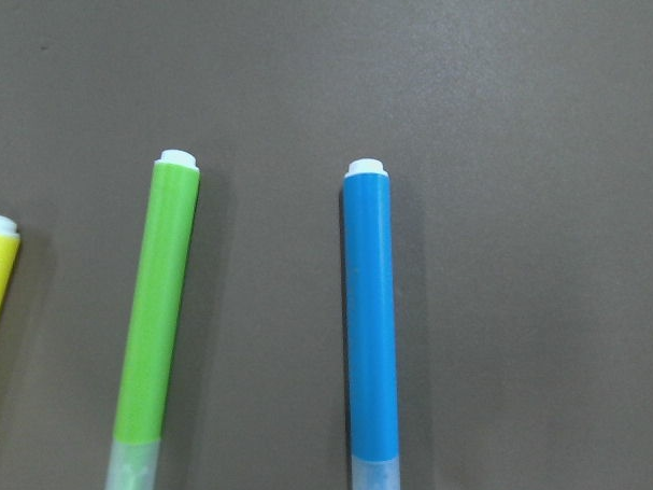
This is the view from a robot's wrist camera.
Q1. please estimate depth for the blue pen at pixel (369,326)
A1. 6 in

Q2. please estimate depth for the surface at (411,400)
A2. 7 in

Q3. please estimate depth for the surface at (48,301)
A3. 7 in

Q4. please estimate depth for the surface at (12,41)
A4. 7 in

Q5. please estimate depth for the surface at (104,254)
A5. 7 in

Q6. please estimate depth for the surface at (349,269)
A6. 7 in

